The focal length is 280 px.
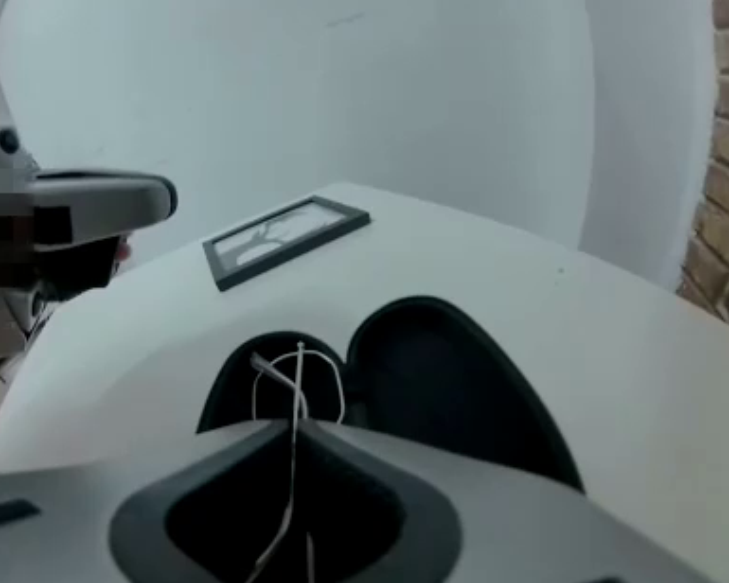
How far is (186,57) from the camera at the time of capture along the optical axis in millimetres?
501

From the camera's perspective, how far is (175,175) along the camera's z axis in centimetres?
72.6

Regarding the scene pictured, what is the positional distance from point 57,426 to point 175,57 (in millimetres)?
860

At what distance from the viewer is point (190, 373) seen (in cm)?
19.3

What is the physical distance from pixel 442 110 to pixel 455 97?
0.035 m

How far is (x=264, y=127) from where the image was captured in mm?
593

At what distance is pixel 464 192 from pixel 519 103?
20.1 centimetres

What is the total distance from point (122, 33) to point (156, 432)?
107.2 cm

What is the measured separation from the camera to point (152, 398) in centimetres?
17.5

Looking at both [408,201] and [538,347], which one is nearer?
[538,347]

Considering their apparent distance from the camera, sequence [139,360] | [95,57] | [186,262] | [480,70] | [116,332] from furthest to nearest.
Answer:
[95,57] > [480,70] > [186,262] > [116,332] > [139,360]

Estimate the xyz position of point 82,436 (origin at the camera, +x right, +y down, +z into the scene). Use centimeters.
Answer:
(-21.5, 12.3, 14.2)

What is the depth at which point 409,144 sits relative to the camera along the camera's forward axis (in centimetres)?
55.4

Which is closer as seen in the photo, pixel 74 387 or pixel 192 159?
pixel 74 387

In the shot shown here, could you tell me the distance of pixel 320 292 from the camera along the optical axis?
10.10 inches

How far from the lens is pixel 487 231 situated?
0.976 ft

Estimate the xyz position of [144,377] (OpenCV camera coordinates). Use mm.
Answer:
(-184, 79, 193)
